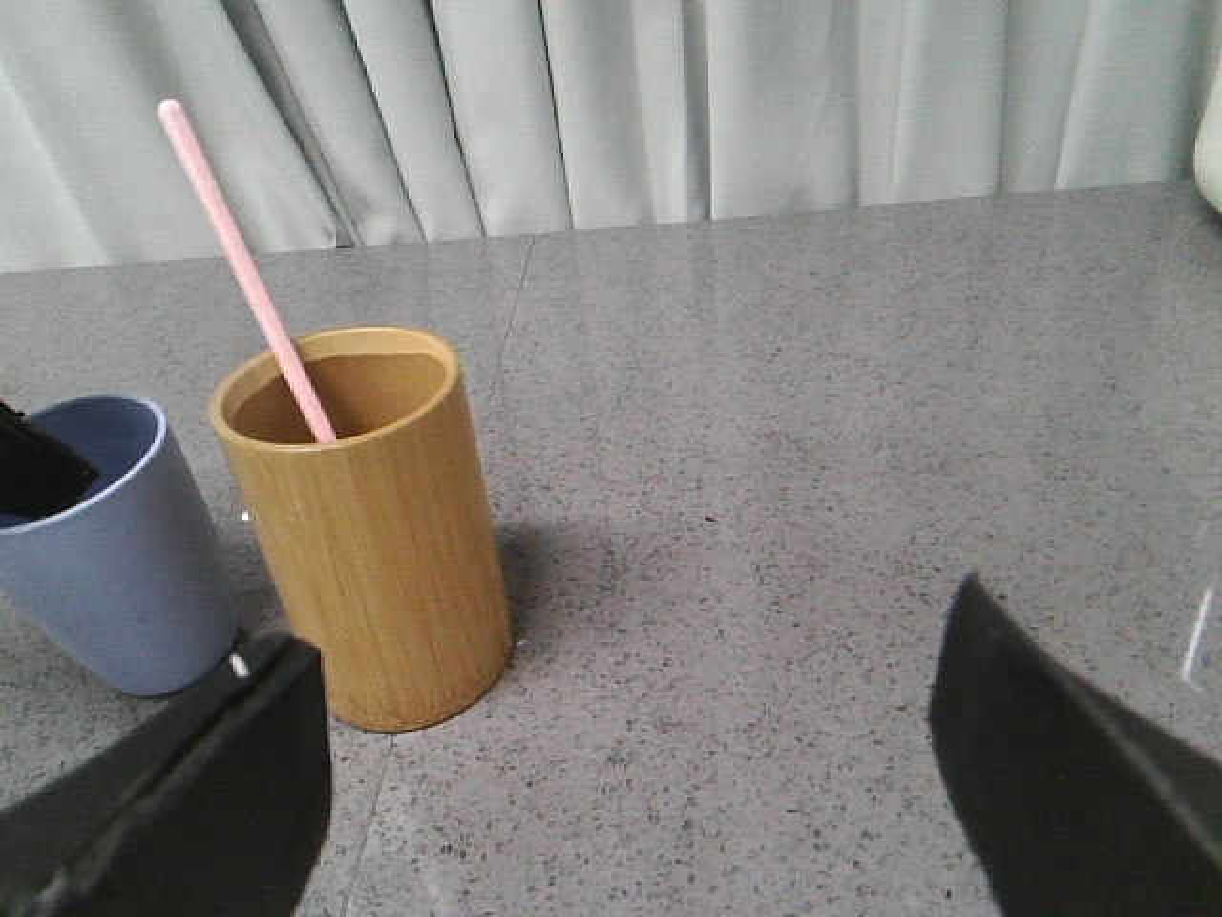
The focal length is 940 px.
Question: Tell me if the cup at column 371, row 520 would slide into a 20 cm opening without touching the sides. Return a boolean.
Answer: true

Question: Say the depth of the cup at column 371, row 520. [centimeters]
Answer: 29.9

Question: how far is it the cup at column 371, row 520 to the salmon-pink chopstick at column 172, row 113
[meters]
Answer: 0.150

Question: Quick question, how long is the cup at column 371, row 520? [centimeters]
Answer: 15.0

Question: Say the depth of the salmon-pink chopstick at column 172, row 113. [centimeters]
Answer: 31.2

